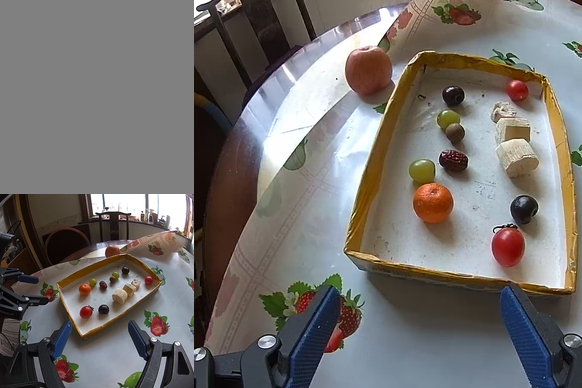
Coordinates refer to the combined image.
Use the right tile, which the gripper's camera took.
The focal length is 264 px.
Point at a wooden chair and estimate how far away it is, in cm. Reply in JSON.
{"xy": [257, 23], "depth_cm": 70.3}
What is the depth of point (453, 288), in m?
0.220
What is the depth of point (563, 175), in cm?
24.0
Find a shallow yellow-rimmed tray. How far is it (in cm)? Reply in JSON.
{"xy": [371, 177], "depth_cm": 23.0}
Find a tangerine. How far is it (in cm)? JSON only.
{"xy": [433, 203], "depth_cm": 22.2}
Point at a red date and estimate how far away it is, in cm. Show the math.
Pixel: (453, 160)
Edges: (439, 158), (468, 163)
Size in the image = √((468 - 439)² + (163 - 158)²) = 29 px
Physical size ≈ 3.0 cm
Depth = focal length × physical size / size in the image = 264 × 3.0 / 29 = 27.3 cm
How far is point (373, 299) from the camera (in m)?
0.222
